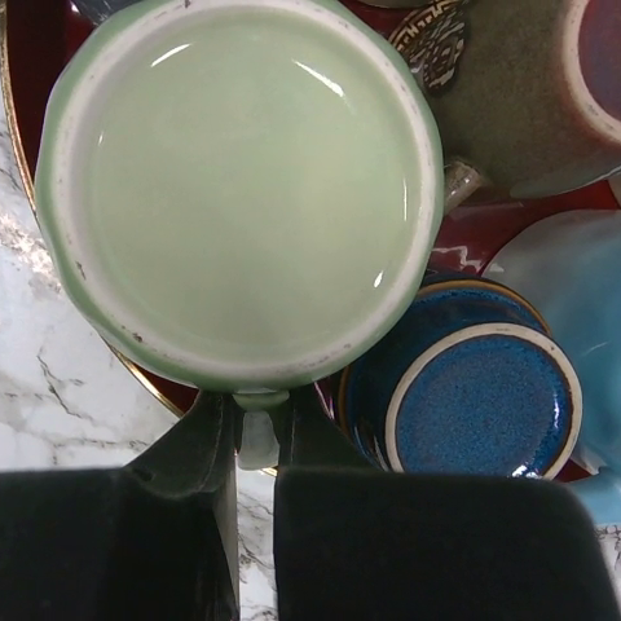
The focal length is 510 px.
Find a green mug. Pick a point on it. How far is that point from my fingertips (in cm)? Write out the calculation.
Where the fingertips would meet: at (265, 380), depth ≈ 14.9 cm
Green mug: at (241, 188), depth ≈ 9.5 cm
Ahead = object depth - fingertip depth = 9.5 - 14.9 = -5.4 cm
Right of the fingertips ≈ -0.2 cm
Down from the fingertips ≈ -4.3 cm
Total distance = √(ahead² + right² + down²) = √((-5.4)² + (-0.2)² + (-4.3)²) = 6.9 cm
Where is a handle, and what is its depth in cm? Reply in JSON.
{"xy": [610, 498], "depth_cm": 3.2}
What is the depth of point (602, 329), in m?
0.130
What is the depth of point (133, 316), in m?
0.094
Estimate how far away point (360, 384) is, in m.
0.126
